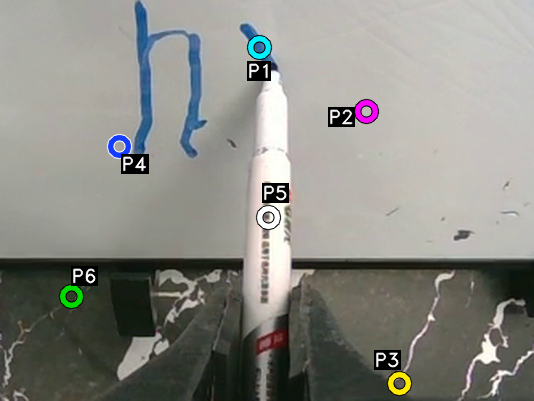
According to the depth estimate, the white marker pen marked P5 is 6 in from the camera.
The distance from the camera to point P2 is 8 in.
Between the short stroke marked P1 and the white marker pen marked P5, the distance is 2 in.
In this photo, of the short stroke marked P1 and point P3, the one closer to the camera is the short stroke marked P1.
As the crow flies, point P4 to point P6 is 3 in.
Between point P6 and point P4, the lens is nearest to point P4.
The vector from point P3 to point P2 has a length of 5 in.
